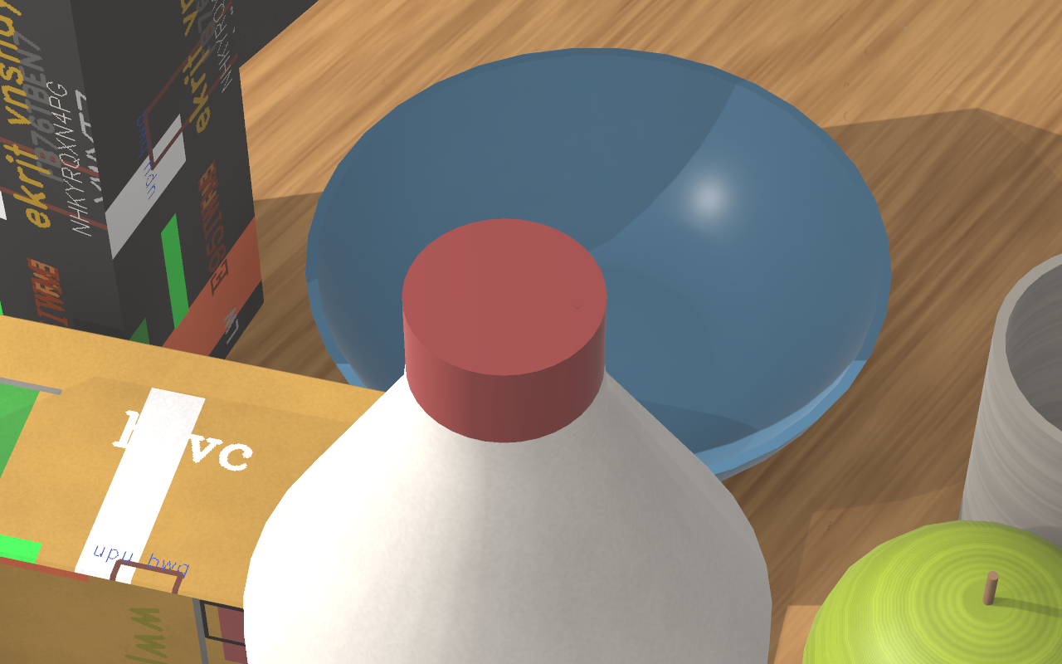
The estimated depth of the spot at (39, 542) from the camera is 27.6 inches.
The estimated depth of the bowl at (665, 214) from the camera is 33.5 inches.
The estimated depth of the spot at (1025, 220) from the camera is 34.0 inches.
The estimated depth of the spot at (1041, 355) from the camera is 30.6 inches.
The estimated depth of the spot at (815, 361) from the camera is 31.6 inches.
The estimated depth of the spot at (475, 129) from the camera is 33.2 inches.
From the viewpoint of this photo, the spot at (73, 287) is 29.8 inches away.
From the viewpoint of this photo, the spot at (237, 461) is 28.2 inches away.
